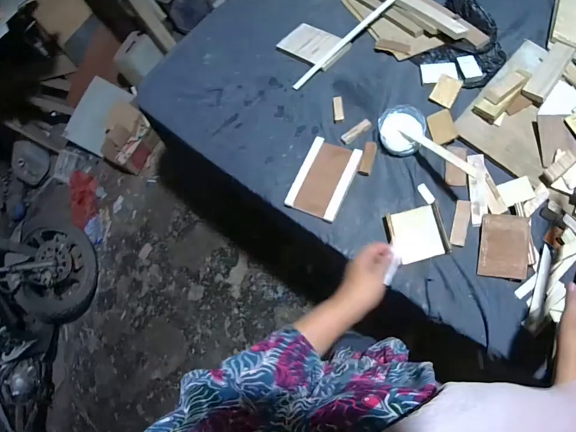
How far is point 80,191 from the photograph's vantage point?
2.101m

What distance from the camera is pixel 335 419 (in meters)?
0.227

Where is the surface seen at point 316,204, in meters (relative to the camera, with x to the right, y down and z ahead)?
(0.053, -0.021, 0.691)

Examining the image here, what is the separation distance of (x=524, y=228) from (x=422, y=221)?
187 millimetres

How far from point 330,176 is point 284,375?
41.6cm

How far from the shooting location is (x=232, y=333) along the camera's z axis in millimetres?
1479

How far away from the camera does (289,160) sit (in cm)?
75.7

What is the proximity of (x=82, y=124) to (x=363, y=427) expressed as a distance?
96.69 inches

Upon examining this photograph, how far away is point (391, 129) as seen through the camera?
0.672 metres

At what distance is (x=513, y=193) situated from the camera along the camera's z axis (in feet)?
1.860

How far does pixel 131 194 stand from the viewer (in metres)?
1.960

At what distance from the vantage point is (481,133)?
0.624 metres

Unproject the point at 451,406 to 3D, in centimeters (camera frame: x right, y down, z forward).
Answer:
(10.4, 13.2, 20.5)

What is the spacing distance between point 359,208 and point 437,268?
0.604 ft

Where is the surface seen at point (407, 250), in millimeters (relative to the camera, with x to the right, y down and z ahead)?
(206, 60, 604)

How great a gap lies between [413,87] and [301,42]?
12.61 inches

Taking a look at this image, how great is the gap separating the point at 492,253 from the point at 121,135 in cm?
207.7

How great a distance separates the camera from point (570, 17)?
62.3 cm
